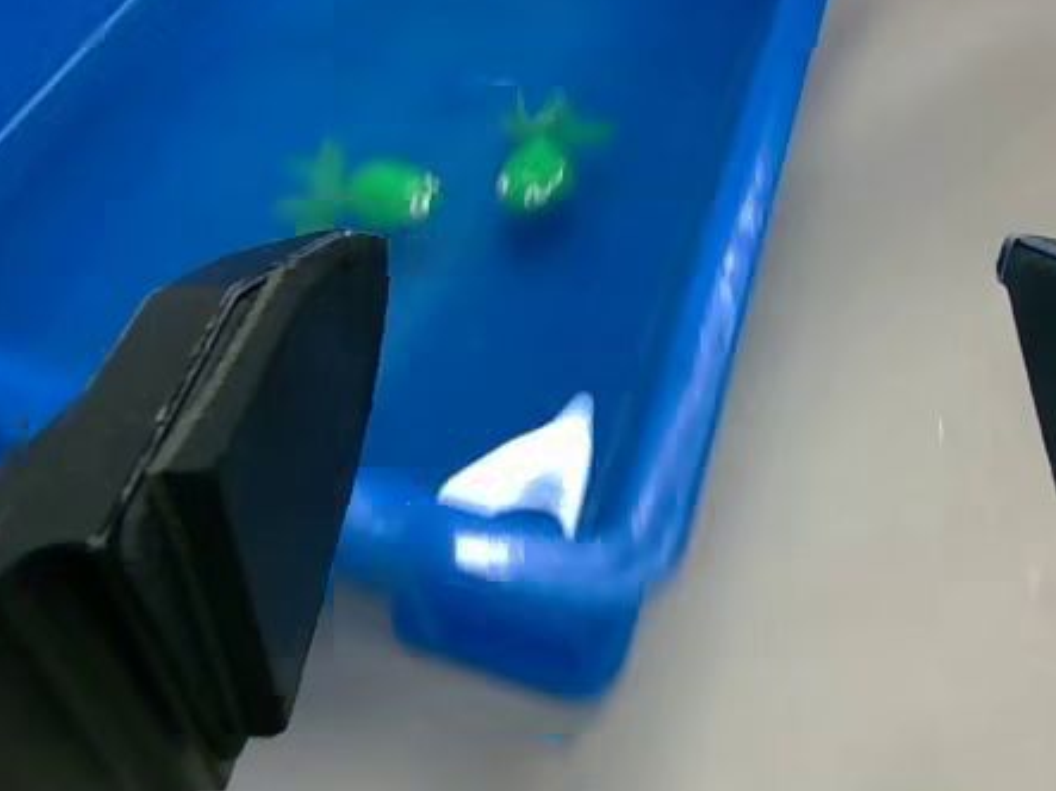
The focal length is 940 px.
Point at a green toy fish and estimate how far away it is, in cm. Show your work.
Location: (392, 196)
Opposite edges: (308, 187), (439, 187)
Apparent span = 439 − 308 = 131 px
Real span ≈ 3.2 cm
Depth = focal length × real span ÷ apparent span = 940 × 3.2 ÷ 131 = 23.0 cm
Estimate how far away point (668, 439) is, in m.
0.141
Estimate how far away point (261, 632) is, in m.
0.065
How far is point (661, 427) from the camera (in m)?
0.143
